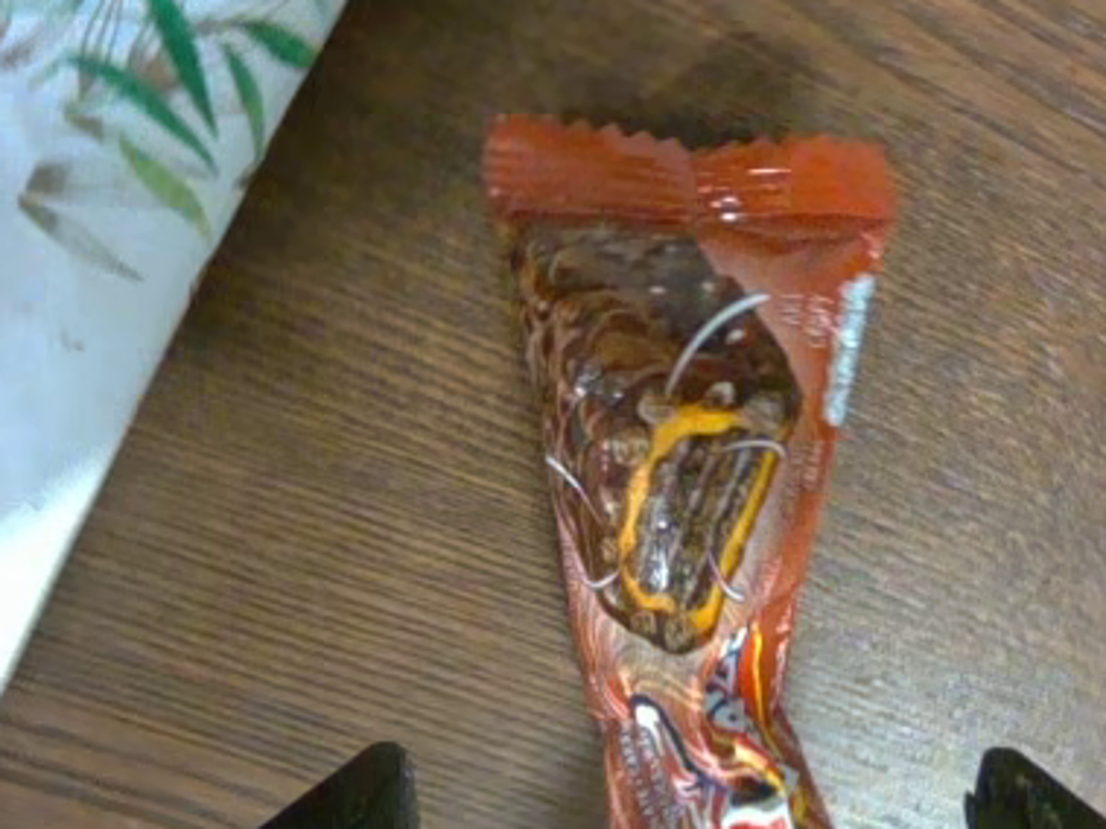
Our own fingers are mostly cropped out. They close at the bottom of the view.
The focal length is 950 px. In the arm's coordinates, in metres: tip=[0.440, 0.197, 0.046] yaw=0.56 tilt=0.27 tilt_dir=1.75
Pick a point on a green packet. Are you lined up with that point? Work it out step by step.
Green packet: pixel (33, 77)
Spot straight below the gripper: (669, 700)
Gap right in the picture ≈ -0.065 m
Gap up in the picture ≈ 0.071 m
Picture right, in the arm's axes = (cos(yaw), sin(yaw)) = (cos(0.56), sin(0.56)) = (0.847, 0.531)
Picture up, in the arm's axes = (-sin(yaw), cos(yaw)) = (-0.531, 0.847)
Move = gap right · picture right + gap up · picture up = -0.065 · (0.847, 0.531) + 0.071 · (-0.531, 0.847) = (-0.093, 0.026) m
Goal = tip + move = (0.440, 0.197) + (-0.093, 0.026) = (0.347, 0.223) m
Distance to move = √((-0.093)² + 0.026²) = 0.097 m
Lined up (within 0.02 m)? 0.097 ≥ 0.02, so no
